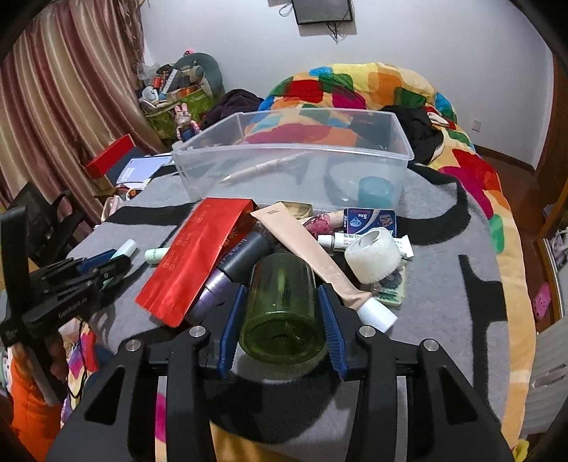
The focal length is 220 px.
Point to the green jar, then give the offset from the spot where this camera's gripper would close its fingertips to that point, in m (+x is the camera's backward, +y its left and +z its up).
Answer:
(283,305), offset (0.033, -0.001, 0.005)

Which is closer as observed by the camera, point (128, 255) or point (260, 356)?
point (260, 356)

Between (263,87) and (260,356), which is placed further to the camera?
(263,87)

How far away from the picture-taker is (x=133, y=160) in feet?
2.748

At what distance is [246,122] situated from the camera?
335 millimetres

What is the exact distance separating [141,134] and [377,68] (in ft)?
5.943

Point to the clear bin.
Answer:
[295, 151]

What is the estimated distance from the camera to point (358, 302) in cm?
12.9

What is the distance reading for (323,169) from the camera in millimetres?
186

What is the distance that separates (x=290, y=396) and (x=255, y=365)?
0.031 metres

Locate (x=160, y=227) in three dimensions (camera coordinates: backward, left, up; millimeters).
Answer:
(-250, 150, 10)

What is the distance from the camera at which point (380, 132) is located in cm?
26.9

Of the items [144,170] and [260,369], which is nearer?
[260,369]

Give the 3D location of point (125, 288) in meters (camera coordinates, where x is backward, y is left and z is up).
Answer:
(-0.185, 0.162, -0.055)

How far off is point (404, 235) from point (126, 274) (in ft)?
0.965

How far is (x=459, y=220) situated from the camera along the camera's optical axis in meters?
0.182

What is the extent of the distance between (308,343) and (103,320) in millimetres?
206

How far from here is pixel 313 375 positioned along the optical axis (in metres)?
0.115

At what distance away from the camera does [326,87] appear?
0.692m
